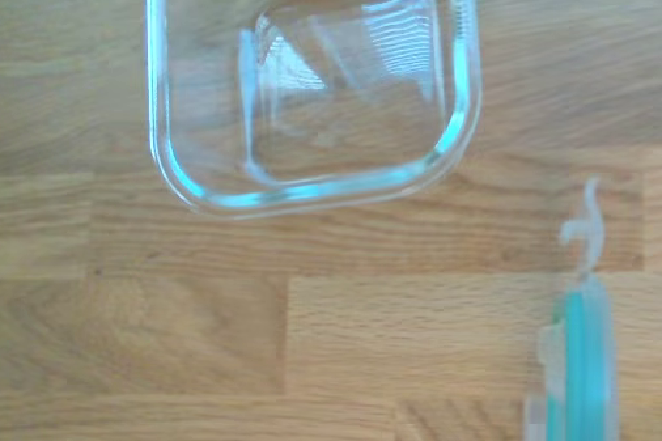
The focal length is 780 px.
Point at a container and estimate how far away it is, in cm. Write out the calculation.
Position in the image: (313, 45)
Endpoints: (148, 70), (479, 70)
Apparent span = 479 - 148 = 331 px
Real span ~ 15.8 cm
Depth = focal length * real span / apparent span = 780 * 15.8 / 331 = 37.2 cm
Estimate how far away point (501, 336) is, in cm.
31.7
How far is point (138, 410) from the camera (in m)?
0.35
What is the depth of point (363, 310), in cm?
33.2
